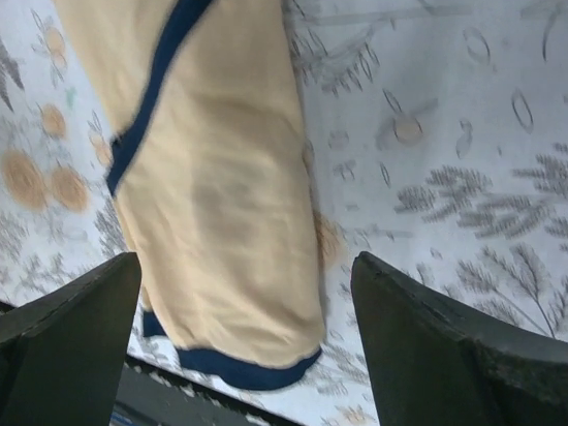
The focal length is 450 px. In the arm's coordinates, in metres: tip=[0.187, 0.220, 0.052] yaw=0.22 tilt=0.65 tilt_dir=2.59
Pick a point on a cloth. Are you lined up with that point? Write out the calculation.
Cloth: pixel (213, 202)
Going straight down, the gripper lands at: (286, 218)
Gap right in the image ≈ -0.029 m
Gap up in the image ≈ 0.003 m
Image right, in the arm's axes = (cos(yaw), sin(yaw)) = (cos(0.22), sin(0.22)) = (0.976, 0.218)
Image up, in the arm's axes = (-sin(yaw), cos(yaw)) = (-0.218, 0.976)
Move = gap right × image right + gap up × image up = -0.029 × (0.976, 0.218) + 0.003 × (-0.218, 0.976) = (-0.029, -0.003) m
Target = tip + move = (0.187, 0.220) + (-0.029, -0.003) = (0.158, 0.217) m
Distance to move = √((-0.029)² + (-0.003)²) = 0.029 m
Lined up (within 0.02 m)? 0.029 ≥ 0.02, so no
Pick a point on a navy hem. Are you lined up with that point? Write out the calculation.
Navy hem: pixel (246, 375)
Going straight down, the gripper lands at: (286, 218)
Gap right in the image ≈ -0.011 m
Gap up in the image ≈ -0.077 m
Image right, in the arm's axes = (cos(yaw), sin(yaw)) = (cos(0.22), sin(0.22)) = (0.976, 0.218)
Image up, in the arm's axes = (-sin(yaw), cos(yaw)) = (-0.218, 0.976)
Move = gap right × image right + gap up × image up = -0.011 × (0.976, 0.218) + (-0.077) × (-0.218, 0.976) = (0.006, -0.078) m
Target = tip + move = (0.187, 0.220) + (0.006, -0.078) = (0.193, 0.142) m
Distance to move = √(0.006² + (-0.078)²) = 0.078 m
Lined up (within 0.02 m)? 0.078 ≥ 0.02, so no
